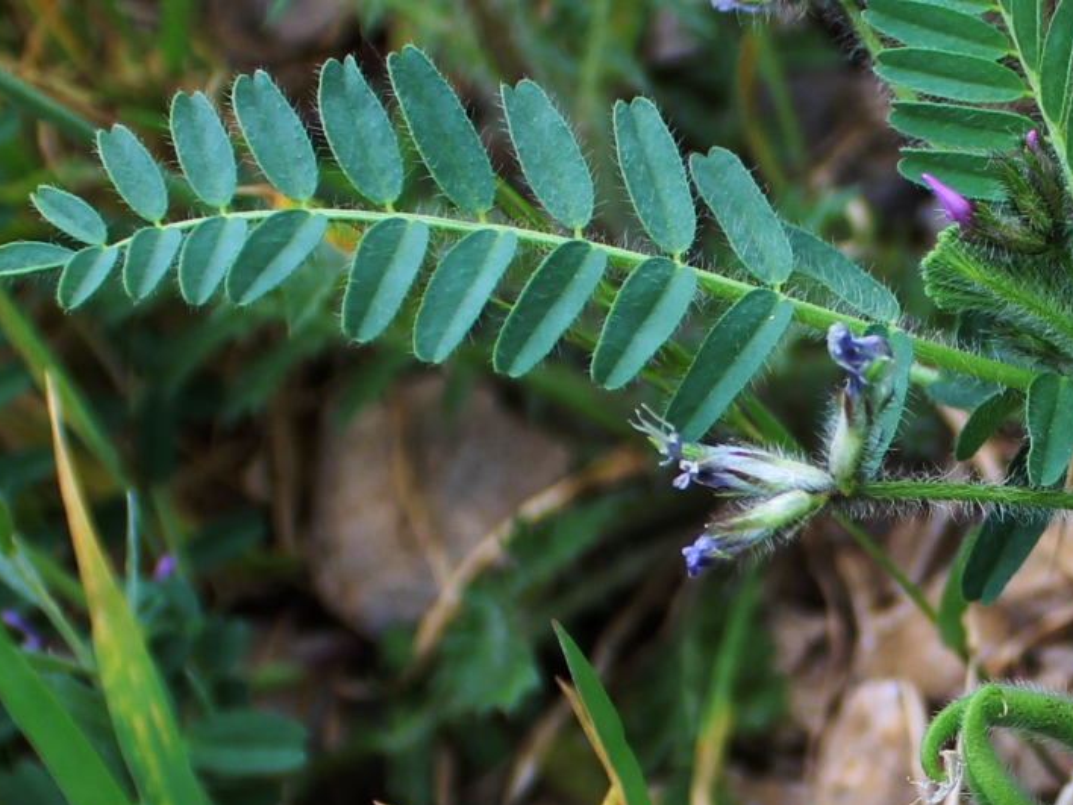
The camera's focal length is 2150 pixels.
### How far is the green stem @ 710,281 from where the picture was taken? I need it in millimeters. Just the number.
167

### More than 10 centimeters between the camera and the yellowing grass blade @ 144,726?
yep

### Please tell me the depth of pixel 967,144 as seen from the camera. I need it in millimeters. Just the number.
168

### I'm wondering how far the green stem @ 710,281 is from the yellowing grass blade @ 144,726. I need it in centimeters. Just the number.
7.4

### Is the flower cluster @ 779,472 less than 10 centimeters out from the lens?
nope

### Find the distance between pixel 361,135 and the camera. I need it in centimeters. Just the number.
17.2

